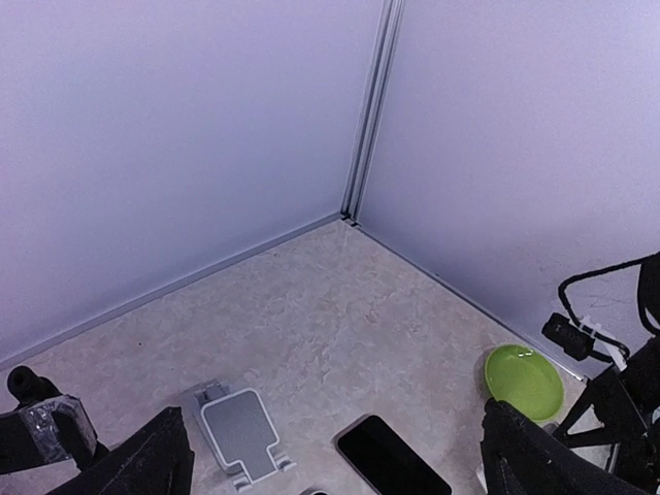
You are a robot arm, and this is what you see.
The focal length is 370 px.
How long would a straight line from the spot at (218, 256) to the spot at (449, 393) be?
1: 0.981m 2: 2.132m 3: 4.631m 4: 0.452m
4: 0.452m
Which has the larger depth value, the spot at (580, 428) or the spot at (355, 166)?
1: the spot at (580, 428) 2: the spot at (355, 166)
2: the spot at (355, 166)
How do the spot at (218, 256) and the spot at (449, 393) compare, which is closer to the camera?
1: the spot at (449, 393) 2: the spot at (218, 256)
1: the spot at (449, 393)
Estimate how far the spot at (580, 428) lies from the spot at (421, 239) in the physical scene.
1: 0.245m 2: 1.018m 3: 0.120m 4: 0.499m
4: 0.499m
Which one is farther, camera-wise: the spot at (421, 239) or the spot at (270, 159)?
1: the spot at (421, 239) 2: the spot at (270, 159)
1: the spot at (421, 239)
